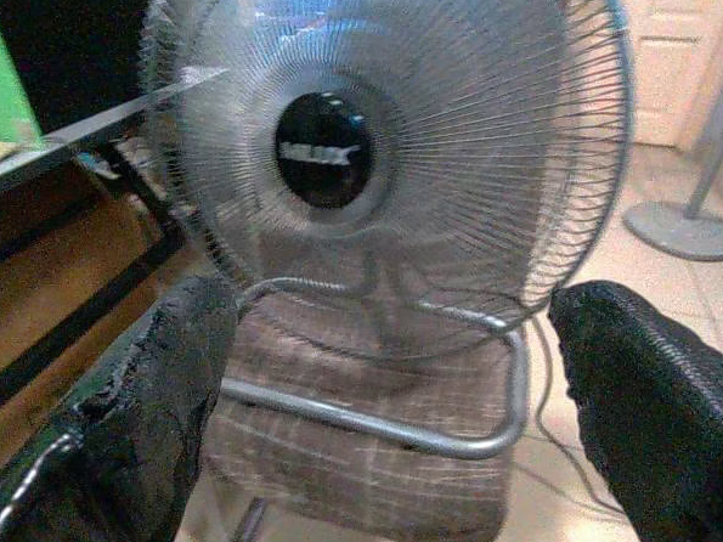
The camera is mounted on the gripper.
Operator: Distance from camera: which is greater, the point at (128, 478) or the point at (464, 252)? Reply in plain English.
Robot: Between the point at (464, 252) and the point at (128, 478), the one that lies farther from the camera is the point at (464, 252).
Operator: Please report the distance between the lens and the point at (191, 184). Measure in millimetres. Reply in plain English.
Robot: From where the picture was taken, the point at (191, 184) is about 393 millimeters away.
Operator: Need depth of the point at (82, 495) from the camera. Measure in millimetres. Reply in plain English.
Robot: The range from the camera to the point at (82, 495) is 57 millimeters.
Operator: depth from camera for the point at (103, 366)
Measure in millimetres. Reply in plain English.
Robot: The point at (103, 366) appears at a camera distance of 66 millimeters.
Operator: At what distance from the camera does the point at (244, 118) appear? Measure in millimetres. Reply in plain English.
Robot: Measured from the camera, the point at (244, 118) is 358 millimeters away.
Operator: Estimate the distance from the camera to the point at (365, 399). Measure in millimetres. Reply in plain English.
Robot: Seen from the camera, the point at (365, 399) lies at a depth of 497 millimeters.
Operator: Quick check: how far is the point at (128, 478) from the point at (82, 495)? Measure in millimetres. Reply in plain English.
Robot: From the point at (128, 478) to the point at (82, 495) it is 6 millimeters.
